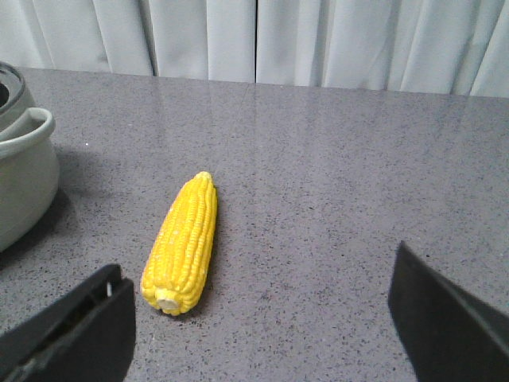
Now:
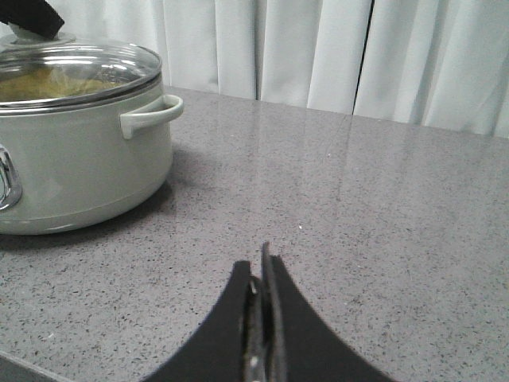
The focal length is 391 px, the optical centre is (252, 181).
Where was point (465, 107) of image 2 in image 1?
[359, 65]
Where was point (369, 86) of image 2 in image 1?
[267, 52]
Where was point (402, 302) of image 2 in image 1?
[306, 288]
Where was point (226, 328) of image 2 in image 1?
on the gripper
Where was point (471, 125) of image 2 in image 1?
[366, 81]
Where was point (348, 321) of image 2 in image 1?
[258, 321]
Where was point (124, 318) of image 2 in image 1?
hidden
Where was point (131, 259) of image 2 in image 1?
[26, 299]
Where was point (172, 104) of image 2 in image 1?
[41, 119]
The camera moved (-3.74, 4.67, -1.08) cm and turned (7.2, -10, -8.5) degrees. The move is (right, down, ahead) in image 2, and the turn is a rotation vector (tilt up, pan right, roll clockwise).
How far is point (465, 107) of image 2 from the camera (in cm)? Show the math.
Match in image 1: (359, 65)
Lens distortion: small
Corrected for the turn = (359, 65) rotated by (-7.2, 10, 8.5) degrees = (446, 133)
Parallax in y = 133 - 107 = 26 px
Pixels from centre = 133 - 181 = -48 px
Depth = (focal length * move down - pixels from centre * move ahead) / parallax = (391 * 4.67 - (-48) * (-1.08)) / 26 = (1825.97 - 51.84) / 26 = 1774.13 / 26 = 68.2 cm
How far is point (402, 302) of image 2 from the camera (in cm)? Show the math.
Match in image 1: (306, 288)
Lens distortion: small
Corrected for the turn = (306, 288) rotated by (-7.2, 10, 8.5) degrees = (360, 361)
Parallax in y = 361 - 302 = 59 px
Pixels from centre = 361 - 181 = 180 px
Depth = (focal length * move down - pixels from centre * move ahead) / parallax = (391 * 4.67 - 180 * (-1.08)) / 59 = (1825.97 - (-194.4)) / 59 = 2020.37 / 59 = 34.2 cm
